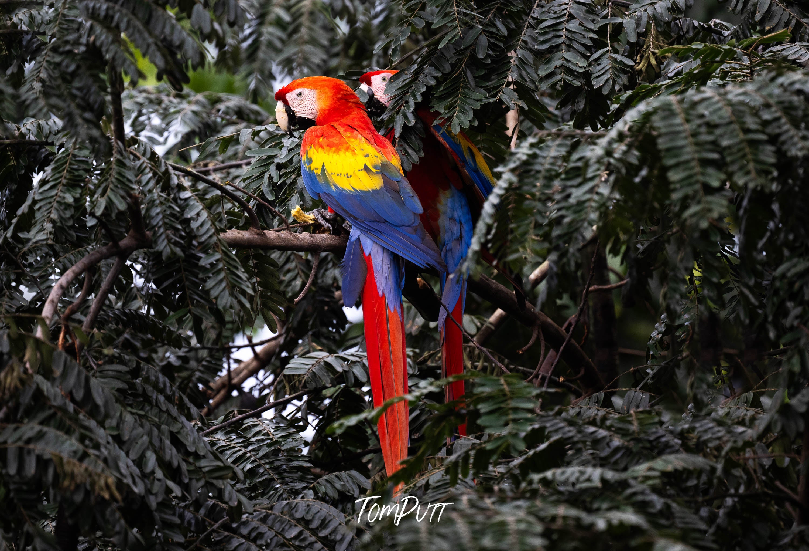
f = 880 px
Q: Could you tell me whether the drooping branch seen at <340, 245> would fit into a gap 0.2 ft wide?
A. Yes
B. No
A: A. Yes
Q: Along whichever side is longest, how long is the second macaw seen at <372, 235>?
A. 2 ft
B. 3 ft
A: B. 3 ft
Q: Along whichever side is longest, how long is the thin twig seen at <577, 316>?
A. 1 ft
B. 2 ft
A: A. 1 ft
